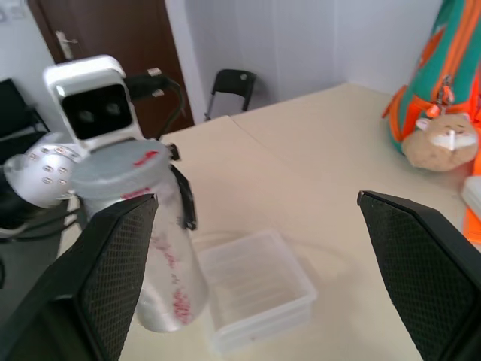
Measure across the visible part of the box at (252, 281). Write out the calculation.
Physical span ≈ 10.6 cm
Endpoints: (238, 238), (271, 335)
Apparent span = √((271 − 238)² + (335 − 238)²) = 102 px
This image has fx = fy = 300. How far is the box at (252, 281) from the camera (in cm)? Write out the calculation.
Depth = focal length × physical span / apparent span = 300 × 10.6 / 102 = 31.2 cm
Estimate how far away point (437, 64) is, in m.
0.417
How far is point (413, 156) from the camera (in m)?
0.413
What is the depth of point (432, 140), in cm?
38.8
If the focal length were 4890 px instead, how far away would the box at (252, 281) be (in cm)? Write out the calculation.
Depth = focal length × physical span / apparent span = 4890 × 10.6 / 102 = 508.2 cm
